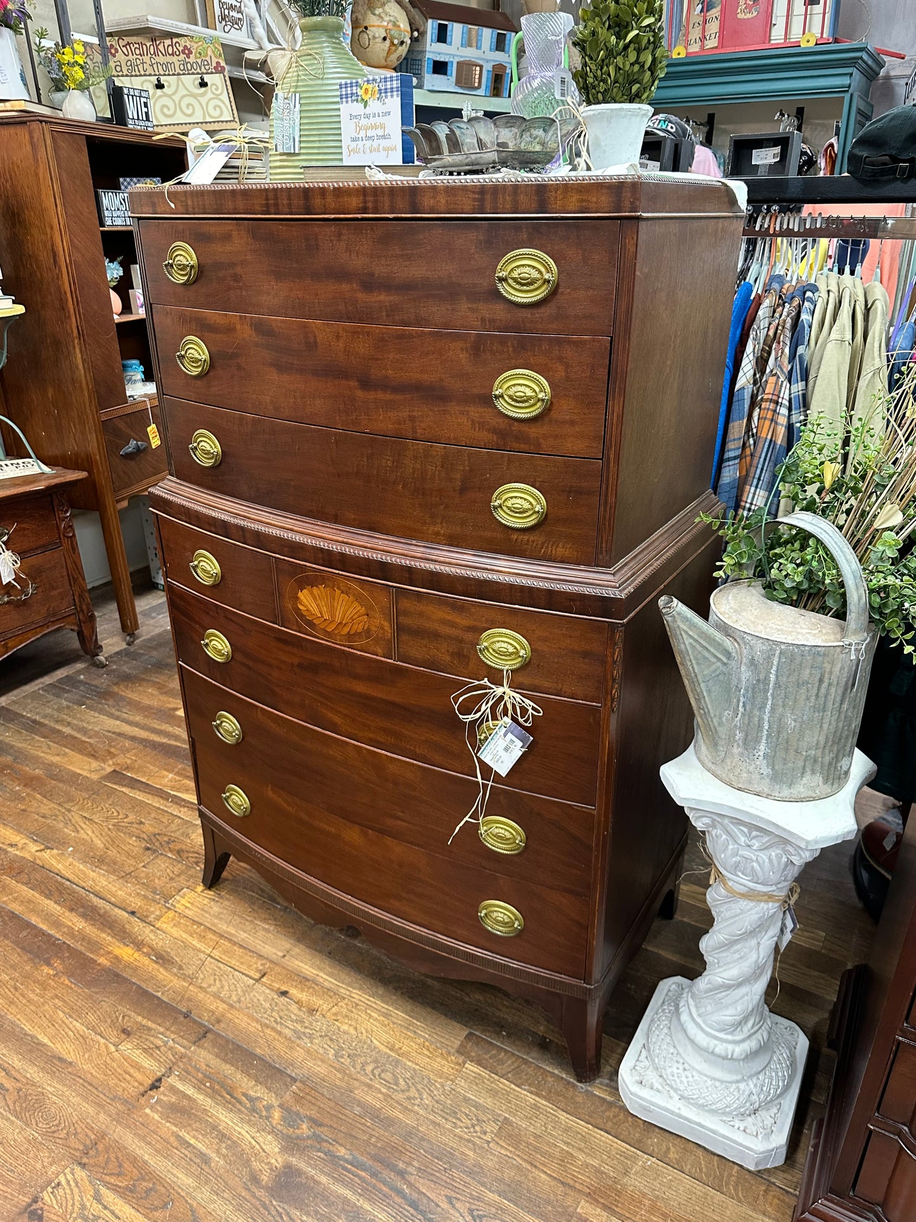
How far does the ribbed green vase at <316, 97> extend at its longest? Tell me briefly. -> The object referred to as the ribbed green vase at <316, 97> is roughly 0.26 m long.
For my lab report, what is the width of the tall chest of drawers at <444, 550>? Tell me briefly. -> The tall chest of drawers at <444, 550> is approximately 0.85 m in width.
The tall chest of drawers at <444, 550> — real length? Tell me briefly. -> The longest side of the tall chest of drawers at <444, 550> is approximately 1.44 m.
